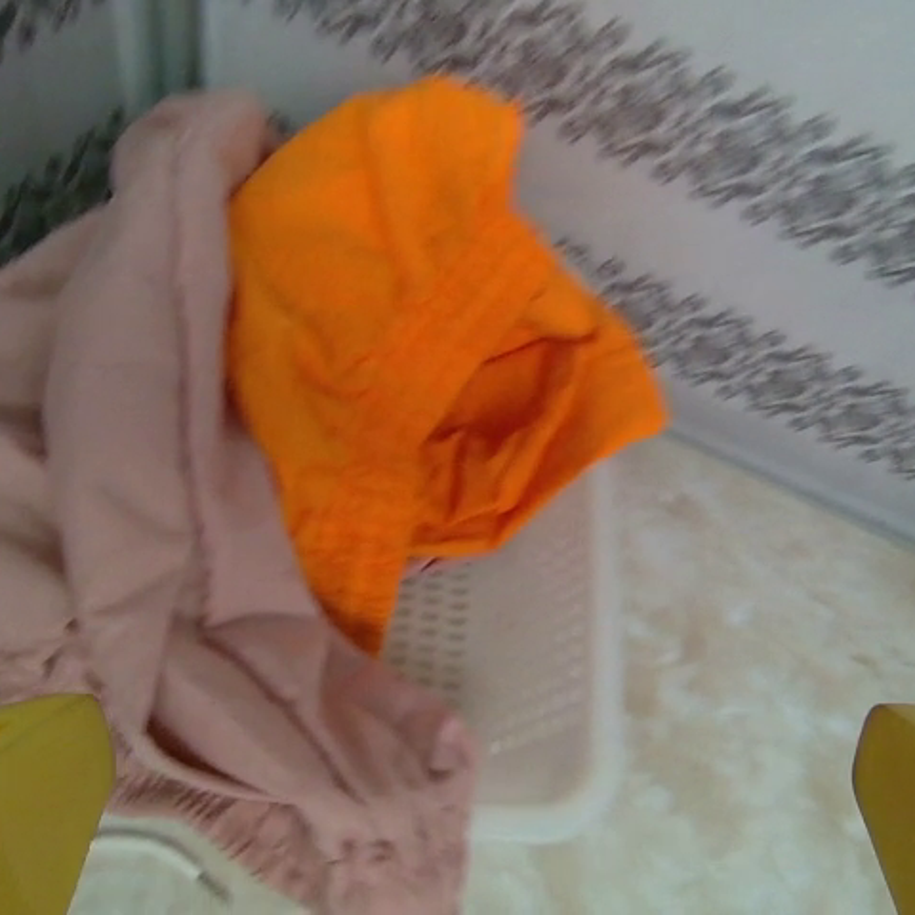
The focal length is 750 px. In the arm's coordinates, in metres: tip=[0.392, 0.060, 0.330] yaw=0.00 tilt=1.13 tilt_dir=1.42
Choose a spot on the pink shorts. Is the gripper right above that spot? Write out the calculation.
Pink shorts: at (90, 479)
Spot straight below the gripper: (319, 897)
Error right in the picture ≈ -0.093 m
Error up in the picture ≈ 0.114 m
Picture right, in the arm's axes = (cos(yaw), sin(yaw)) = (cos(0.00), sin(0.00)) = (1.000, 0.000)
Picture up, in the arm's axes = (-sin(yaw), cos(yaw)) = (0.000, 1.000)
Move = error right × picture right + error up × picture up = -0.093 × (1.000, 0.000) + 0.114 × (0.000, 1.000) = (-0.093, 0.114) m
New position = tip + move = (0.392, 0.060) + (-0.093, 0.114) = (0.299, 0.174) m
Length of the move = √((-0.093)² + 0.114²) = 0.147 m
Lined up (within 0.02 m)? 0.147 ≥ 0.02, so no
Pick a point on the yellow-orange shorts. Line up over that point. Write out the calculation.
Yellow-orange shorts: at (395, 363)
Spot straight below the gripper: (319, 897)
Error right in the picture ≈ 0.007 m
Error up in the picture ≈ 0.221 m
Picture right, in the arm's axes = (cos(yaw), sin(yaw)) = (cos(0.00), sin(0.00)) = (1.000, 0.000)
Picture up, in the arm's axes = (-sin(yaw), cos(yaw)) = (0.000, 1.000)
Move = error right × picture right + error up × picture up = 0.007 × (1.000, 0.000) + 0.221 × (0.000, 1.000) = (0.007, 0.221) m
New position = tip + move = (0.392, 0.060) + (0.007, 0.221) = (0.399, 0.281) m
Length of the move = √(0.007² + 0.221²) = 0.221 m
Lined up to begin with (within 0.02 m)? 0.221 ≥ 0.02, so no
